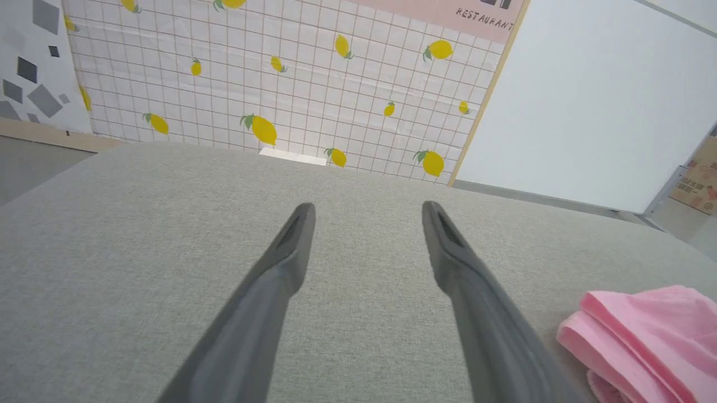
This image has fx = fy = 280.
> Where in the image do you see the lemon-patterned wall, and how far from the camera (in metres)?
(x=280, y=73), 0.818 meters
